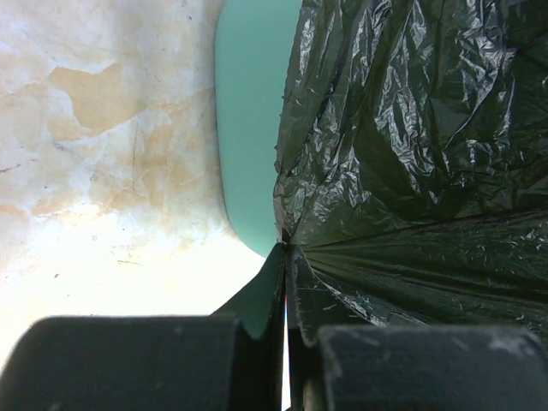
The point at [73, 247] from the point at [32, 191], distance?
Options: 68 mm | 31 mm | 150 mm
31 mm
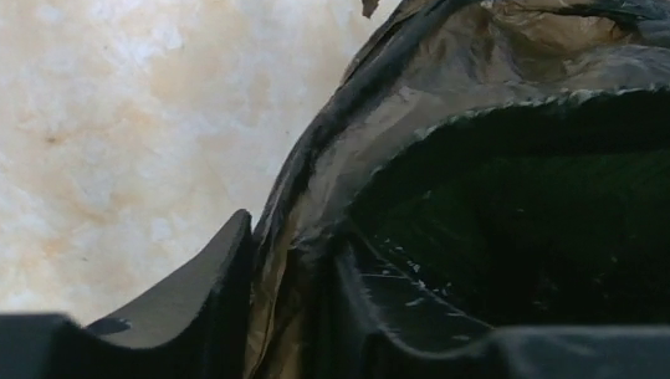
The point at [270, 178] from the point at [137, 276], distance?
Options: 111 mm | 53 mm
111 mm
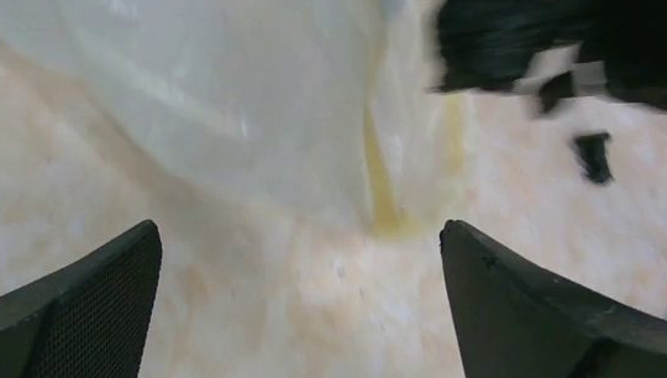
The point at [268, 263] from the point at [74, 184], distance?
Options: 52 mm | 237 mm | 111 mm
111 mm
